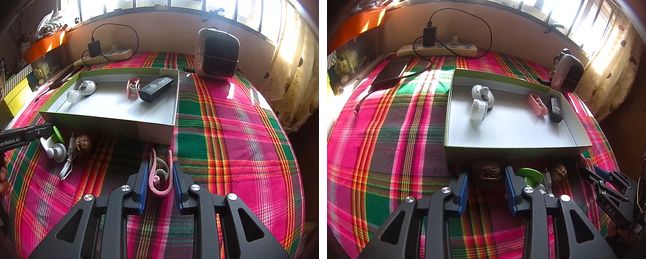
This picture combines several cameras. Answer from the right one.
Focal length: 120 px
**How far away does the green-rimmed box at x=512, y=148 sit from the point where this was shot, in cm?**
11.5

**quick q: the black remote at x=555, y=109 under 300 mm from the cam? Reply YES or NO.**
YES.

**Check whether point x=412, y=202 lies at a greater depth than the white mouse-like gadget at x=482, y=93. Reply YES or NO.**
NO.

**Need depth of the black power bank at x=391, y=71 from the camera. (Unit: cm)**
18.1

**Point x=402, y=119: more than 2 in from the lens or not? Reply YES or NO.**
YES.

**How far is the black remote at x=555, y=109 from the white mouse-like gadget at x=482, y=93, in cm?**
14.2

